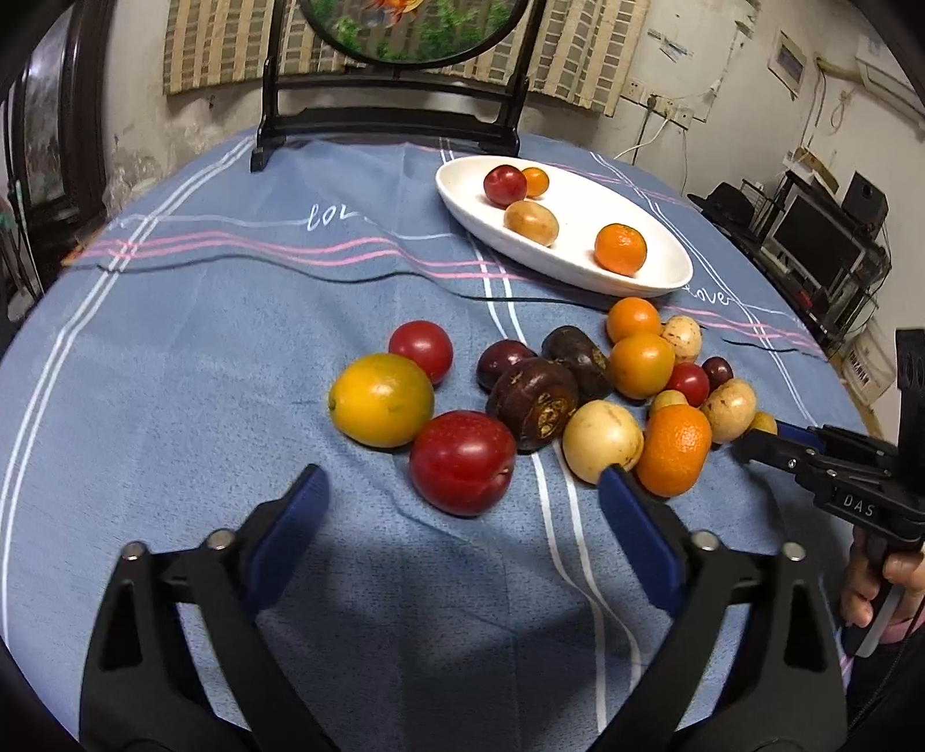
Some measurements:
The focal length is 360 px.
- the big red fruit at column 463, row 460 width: 38 mm
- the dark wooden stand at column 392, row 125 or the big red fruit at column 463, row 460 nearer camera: the big red fruit
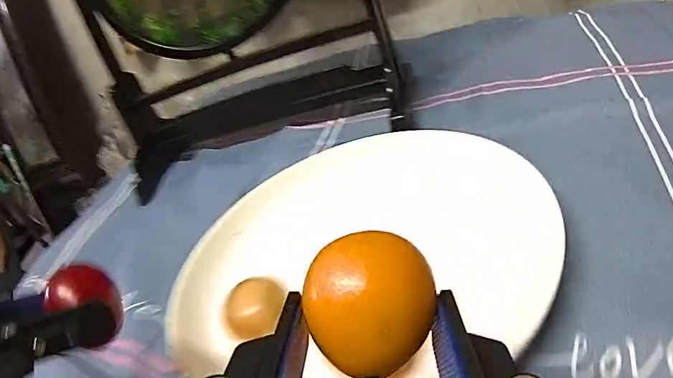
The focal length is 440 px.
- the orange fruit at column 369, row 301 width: 36 mm
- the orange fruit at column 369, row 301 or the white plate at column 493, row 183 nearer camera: the orange fruit
